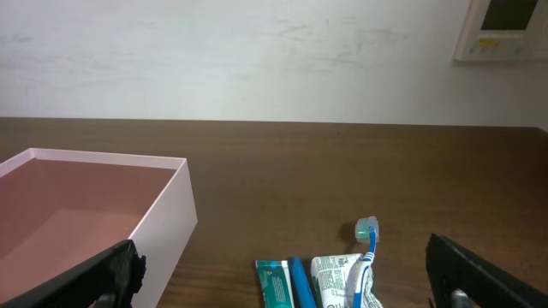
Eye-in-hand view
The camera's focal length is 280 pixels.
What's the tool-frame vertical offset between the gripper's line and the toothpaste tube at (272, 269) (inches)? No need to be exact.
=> Down by 6 inches
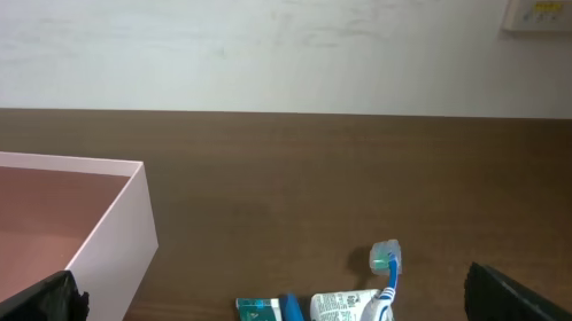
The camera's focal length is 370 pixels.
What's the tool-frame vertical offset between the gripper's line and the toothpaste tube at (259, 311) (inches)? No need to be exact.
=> Down by 6 inches
